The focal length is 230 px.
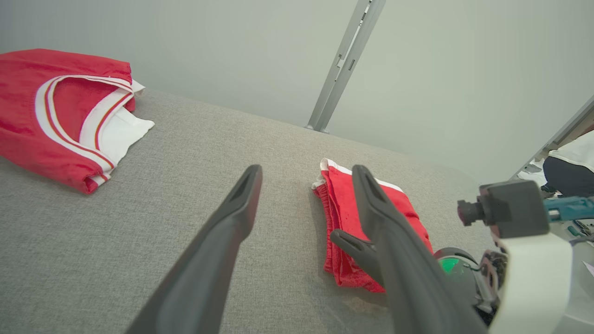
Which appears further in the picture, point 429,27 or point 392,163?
point 429,27

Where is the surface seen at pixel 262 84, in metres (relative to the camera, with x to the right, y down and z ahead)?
(-0.108, -0.243, 0.723)

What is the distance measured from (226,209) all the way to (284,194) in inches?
9.05

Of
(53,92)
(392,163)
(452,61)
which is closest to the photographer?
(53,92)

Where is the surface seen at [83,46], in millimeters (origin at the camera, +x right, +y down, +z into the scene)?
(-590, -317, 596)

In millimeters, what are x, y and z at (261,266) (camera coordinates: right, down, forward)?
(-34, 107, 224)

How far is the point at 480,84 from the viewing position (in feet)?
2.572

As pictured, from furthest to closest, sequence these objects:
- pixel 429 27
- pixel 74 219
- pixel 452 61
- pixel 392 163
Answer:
pixel 452 61, pixel 429 27, pixel 392 163, pixel 74 219

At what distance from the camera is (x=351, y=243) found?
0.186 metres

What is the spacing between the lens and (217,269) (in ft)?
0.197

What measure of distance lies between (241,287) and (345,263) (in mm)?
101

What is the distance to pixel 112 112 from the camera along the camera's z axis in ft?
0.957

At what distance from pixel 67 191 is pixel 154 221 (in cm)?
9.1

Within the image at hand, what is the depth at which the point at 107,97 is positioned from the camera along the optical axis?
0.954ft

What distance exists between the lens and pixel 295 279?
0.745 ft

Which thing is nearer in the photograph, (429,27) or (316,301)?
(316,301)

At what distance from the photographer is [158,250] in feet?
0.668

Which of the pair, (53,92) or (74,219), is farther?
(53,92)

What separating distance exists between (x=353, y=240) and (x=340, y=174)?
117mm

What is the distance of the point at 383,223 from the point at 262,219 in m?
0.209

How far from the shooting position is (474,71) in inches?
29.67

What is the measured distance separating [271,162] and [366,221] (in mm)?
278

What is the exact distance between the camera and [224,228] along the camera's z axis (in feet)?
0.227
